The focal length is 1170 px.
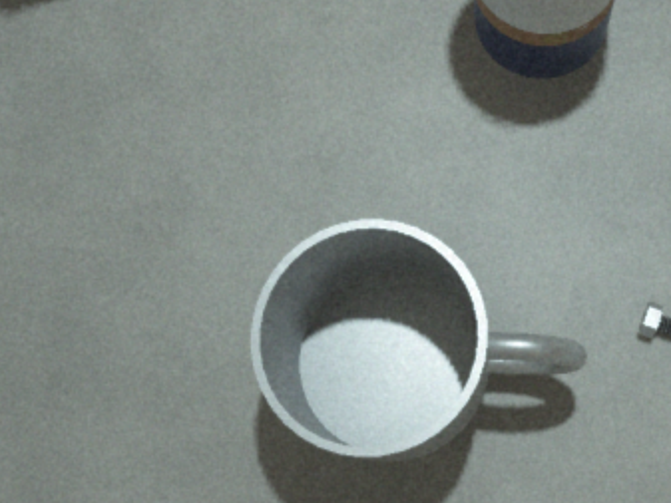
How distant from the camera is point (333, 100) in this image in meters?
0.516

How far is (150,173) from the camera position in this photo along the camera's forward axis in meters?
0.520

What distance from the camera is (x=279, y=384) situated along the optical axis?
431 mm

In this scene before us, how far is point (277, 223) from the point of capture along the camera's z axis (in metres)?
0.508

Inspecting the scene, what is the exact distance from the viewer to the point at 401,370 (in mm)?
484
